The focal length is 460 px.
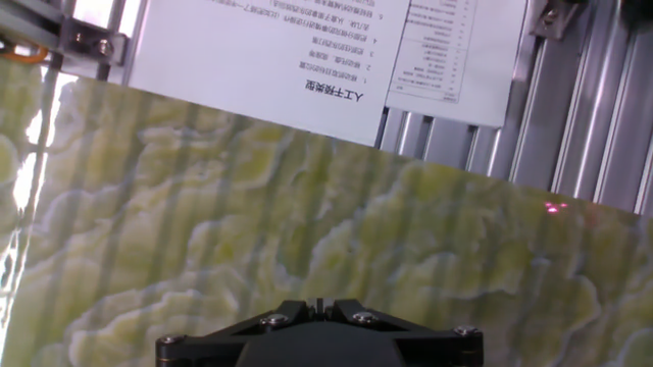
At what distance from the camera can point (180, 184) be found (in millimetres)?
388

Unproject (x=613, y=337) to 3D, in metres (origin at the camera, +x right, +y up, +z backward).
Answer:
(0.249, -0.139, -0.405)

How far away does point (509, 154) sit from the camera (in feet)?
1.313

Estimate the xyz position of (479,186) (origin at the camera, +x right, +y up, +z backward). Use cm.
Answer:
(12.9, -0.6, -39.9)

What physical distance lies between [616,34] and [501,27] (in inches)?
4.06

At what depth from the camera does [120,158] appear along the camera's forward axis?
38.6 centimetres

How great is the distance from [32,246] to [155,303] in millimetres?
112

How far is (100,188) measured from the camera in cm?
38.5

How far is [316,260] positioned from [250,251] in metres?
0.057

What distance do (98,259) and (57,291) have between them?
0.042 meters

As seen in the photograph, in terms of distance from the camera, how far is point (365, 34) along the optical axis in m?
0.393

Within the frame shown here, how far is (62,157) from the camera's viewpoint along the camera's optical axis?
0.384 metres

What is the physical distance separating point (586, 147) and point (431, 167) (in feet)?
0.450

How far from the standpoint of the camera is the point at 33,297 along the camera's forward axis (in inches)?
15.12

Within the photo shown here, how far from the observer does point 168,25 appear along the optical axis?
38.7 centimetres

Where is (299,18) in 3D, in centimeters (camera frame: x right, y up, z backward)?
(-2.6, 13.6, -39.1)

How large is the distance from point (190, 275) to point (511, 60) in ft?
1.083

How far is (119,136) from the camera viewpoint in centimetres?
38.6
